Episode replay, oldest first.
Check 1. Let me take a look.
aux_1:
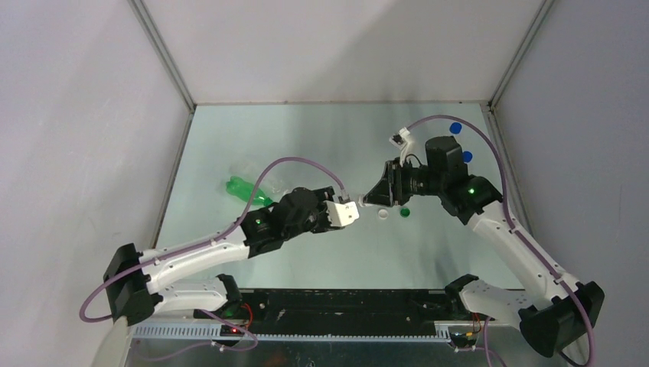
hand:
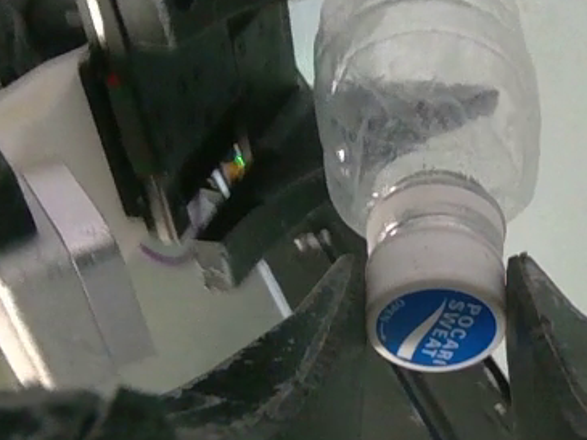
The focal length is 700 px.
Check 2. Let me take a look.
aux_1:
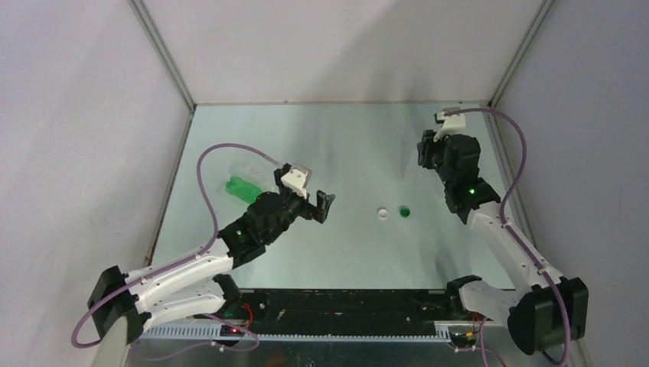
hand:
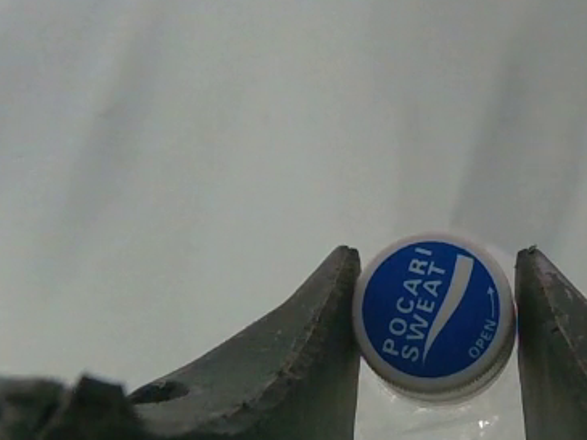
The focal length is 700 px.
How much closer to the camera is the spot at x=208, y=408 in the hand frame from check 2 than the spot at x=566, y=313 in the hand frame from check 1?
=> 24 mm.
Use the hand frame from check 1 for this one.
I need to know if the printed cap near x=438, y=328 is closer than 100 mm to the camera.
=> No.
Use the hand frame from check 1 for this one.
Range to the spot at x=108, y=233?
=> Approx. 151 mm.
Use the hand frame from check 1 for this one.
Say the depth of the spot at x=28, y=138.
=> Approx. 171 mm.
